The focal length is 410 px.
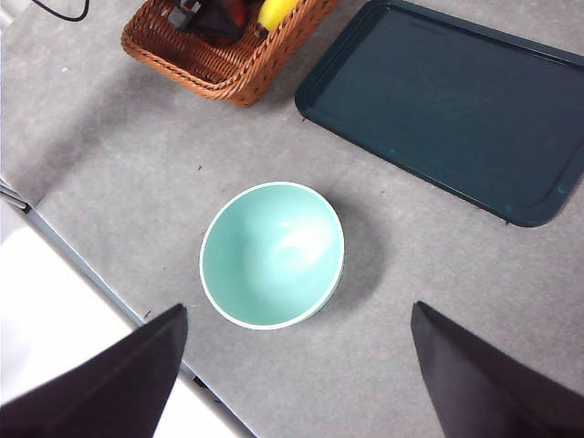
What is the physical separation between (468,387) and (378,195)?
29.0 centimetres

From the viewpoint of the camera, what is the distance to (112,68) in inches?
21.48

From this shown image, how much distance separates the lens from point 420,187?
0.362 metres

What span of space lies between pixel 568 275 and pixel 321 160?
0.225 metres

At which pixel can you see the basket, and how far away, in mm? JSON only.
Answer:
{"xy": [224, 46], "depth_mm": 485}

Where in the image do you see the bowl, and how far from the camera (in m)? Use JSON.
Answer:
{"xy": [272, 255], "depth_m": 0.378}

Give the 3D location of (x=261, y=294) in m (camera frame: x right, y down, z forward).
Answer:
(-0.033, 0.067, 0.359)

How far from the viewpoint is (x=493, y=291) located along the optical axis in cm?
31.5

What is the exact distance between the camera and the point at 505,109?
1.190ft

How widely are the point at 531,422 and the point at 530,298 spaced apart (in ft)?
0.893

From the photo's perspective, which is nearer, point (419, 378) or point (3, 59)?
point (419, 378)

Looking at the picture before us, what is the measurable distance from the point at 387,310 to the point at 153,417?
10.07 inches

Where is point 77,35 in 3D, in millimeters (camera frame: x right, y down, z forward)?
(-321, -265, 598)

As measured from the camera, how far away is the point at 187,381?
35.8 cm

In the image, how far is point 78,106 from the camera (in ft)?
1.763

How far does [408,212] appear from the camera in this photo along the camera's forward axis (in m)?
0.357

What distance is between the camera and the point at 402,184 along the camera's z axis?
0.368 m

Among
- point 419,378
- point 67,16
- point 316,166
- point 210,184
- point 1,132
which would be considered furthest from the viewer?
point 67,16

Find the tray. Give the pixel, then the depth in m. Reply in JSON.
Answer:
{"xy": [447, 104], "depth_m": 0.381}

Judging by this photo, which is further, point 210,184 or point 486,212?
point 210,184
